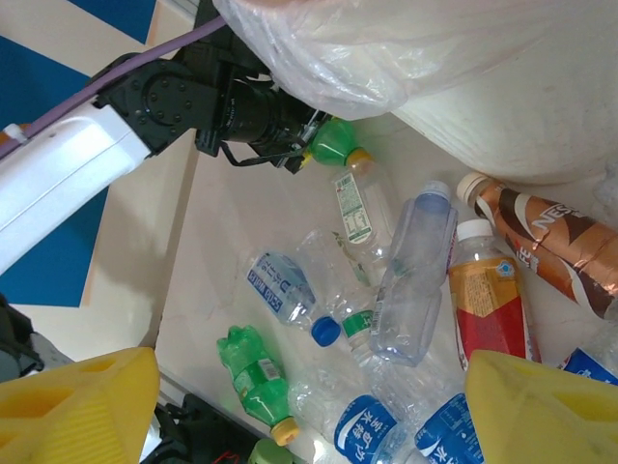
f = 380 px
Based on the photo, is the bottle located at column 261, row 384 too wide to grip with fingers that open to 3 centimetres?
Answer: yes
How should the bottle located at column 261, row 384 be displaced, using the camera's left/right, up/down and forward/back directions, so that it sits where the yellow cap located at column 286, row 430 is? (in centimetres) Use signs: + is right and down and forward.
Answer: (3, 5, -2)
